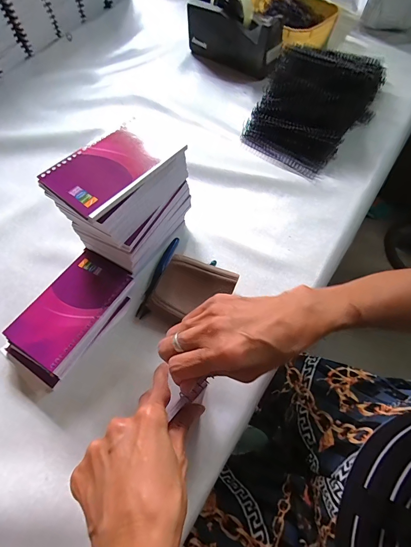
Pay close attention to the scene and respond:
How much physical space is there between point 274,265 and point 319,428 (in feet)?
0.84

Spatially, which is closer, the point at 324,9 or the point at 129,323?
the point at 129,323

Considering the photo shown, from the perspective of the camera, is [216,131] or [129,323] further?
[216,131]

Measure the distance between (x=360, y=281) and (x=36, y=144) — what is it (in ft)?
1.88

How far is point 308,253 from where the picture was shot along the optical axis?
0.42 m

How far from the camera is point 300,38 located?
0.64 meters

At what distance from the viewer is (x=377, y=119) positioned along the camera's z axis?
57.6cm

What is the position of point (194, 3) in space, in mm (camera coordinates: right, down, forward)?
(-22, -566, 659)

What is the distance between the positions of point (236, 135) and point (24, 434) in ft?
1.76

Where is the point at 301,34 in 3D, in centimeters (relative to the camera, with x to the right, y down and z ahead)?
(19.3, -48.2, 63.4)

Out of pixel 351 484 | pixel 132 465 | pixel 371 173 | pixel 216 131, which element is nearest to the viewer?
pixel 132 465

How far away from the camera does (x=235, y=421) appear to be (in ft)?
1.05

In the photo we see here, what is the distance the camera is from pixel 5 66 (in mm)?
697

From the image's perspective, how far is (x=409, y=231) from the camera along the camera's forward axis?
1.45m

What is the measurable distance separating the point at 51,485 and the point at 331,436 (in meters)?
0.35

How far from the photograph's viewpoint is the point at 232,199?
0.49m

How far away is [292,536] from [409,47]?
3.218ft

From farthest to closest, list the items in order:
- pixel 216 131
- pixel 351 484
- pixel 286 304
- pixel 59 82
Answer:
pixel 59 82 > pixel 216 131 > pixel 351 484 > pixel 286 304

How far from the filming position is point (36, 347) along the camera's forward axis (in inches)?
13.14

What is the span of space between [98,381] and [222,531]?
0.27 meters

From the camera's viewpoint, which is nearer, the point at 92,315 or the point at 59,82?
the point at 92,315

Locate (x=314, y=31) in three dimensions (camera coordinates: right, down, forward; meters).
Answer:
(0.215, -0.479, 0.621)

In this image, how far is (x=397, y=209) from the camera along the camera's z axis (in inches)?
56.78
